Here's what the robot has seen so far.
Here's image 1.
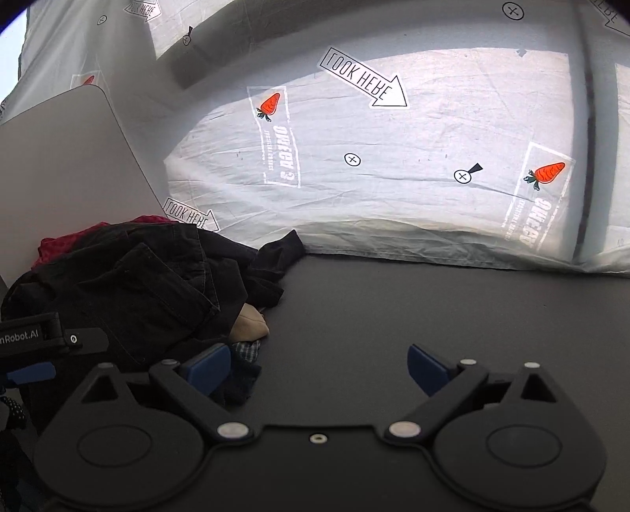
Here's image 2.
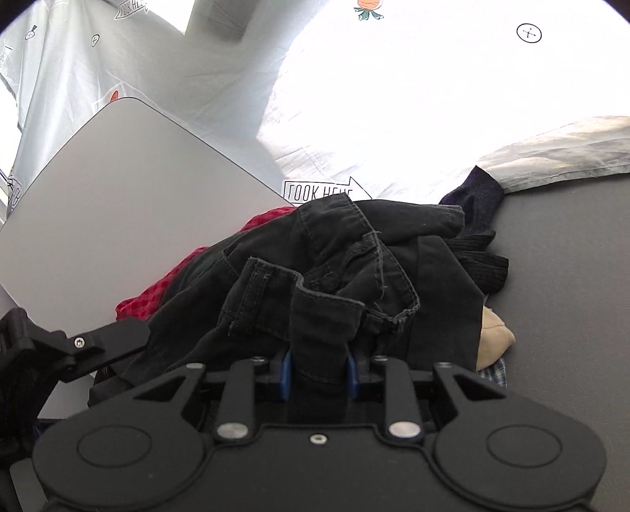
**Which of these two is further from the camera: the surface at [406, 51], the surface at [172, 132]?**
surface at [172, 132]

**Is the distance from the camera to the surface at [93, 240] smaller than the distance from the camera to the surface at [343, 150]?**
Yes.

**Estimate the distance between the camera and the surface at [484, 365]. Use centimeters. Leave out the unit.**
22.9

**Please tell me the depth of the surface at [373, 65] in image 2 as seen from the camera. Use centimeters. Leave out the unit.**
30.6

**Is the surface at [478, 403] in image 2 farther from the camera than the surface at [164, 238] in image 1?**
No.

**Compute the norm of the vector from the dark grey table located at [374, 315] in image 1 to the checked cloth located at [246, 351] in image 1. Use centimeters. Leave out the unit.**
20.3

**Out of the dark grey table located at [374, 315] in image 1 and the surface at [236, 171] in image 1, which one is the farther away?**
surface at [236, 171] in image 1

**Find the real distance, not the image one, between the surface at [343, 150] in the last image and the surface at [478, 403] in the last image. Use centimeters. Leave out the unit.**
43.2

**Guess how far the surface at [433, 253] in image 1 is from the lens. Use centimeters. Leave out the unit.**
49.9

